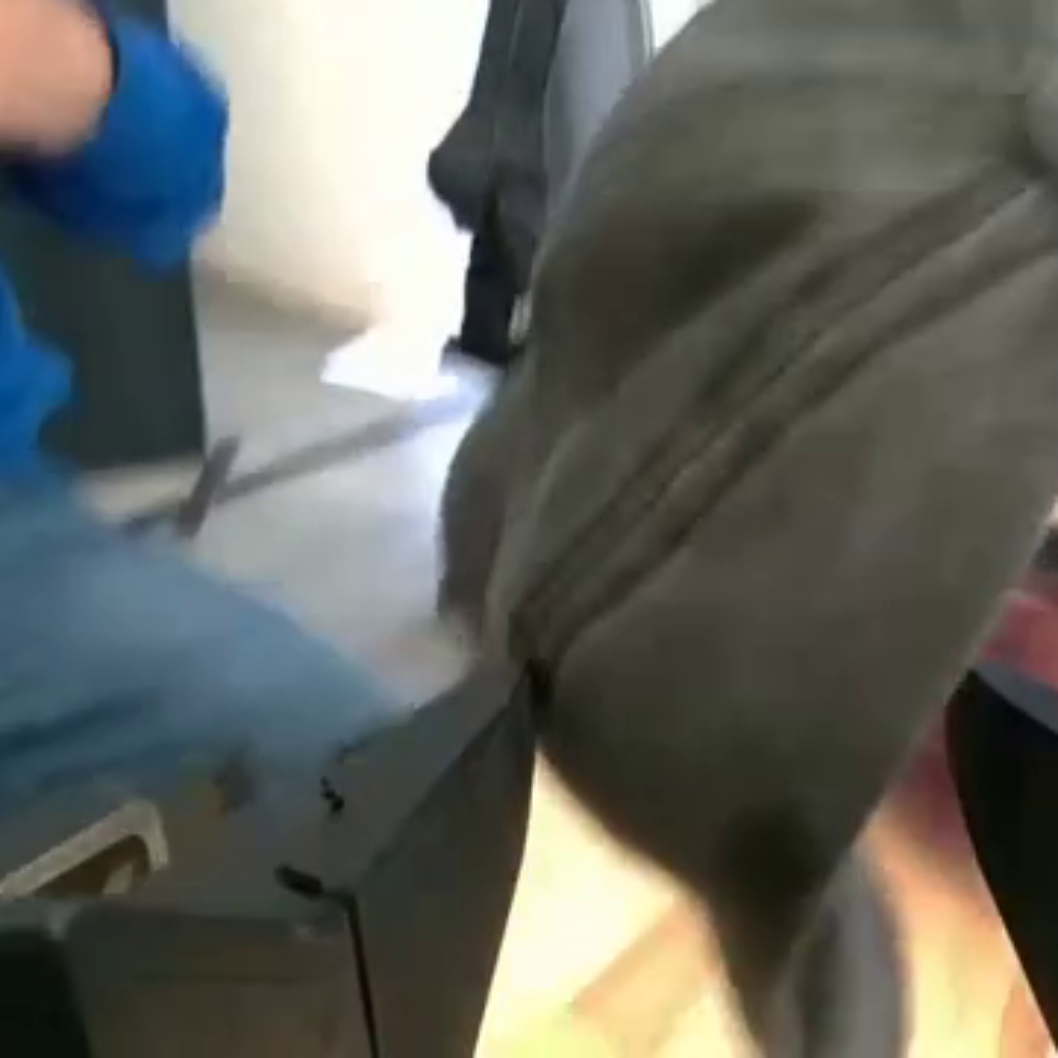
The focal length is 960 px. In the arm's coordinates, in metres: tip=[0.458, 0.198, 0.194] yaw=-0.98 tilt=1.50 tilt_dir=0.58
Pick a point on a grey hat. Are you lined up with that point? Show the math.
Grey hat: at (853, 442)
Spot straight below the gripper: (756, 691)
Gap right in the image ≈ 0.003 m
Gap up in the image ≈ -0.002 m
Image right, in the arm's axes = (cos(yaw), sin(yaw)) = (cos(-0.98), sin(-0.98)) = (0.557, -0.830)
Image up, in the arm's axes = (-sin(yaw), cos(yaw)) = (0.830, 0.557)
Move = gap right × image right + gap up × image up = 0.003 × (0.557, -0.830) + (-0.002) × (0.830, 0.557) = (0.000, -0.004) m
Goal = tip + move = (0.458, 0.198) + (0.000, -0.004) = (0.458, 0.194) m
Length of the move = √(0.000² + (-0.004)²) = 0.004 m
Lined up (within 0.02 m)? 0.004 < 0.02, so yes
